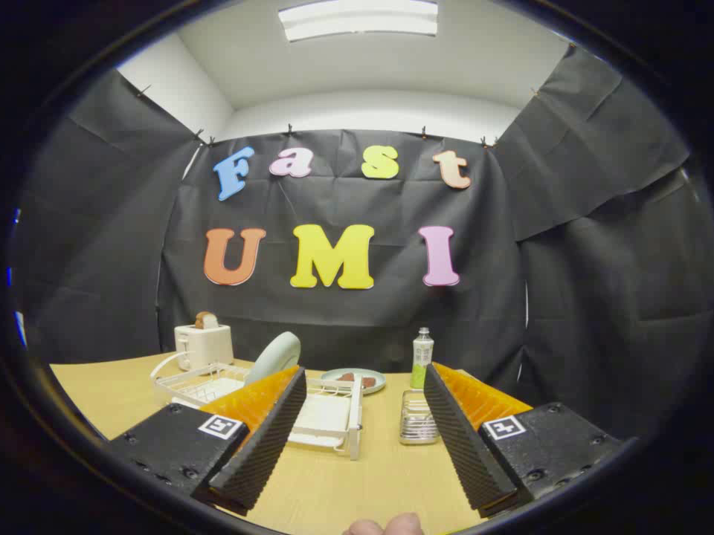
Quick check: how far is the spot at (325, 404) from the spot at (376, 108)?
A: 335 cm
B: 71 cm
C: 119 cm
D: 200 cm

D

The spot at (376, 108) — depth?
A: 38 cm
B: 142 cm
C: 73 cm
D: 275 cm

B

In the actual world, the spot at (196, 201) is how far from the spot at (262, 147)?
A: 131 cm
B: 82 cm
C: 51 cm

C

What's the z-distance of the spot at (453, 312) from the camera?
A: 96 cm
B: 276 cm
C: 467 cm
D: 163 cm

A

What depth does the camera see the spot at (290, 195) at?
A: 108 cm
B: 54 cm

A

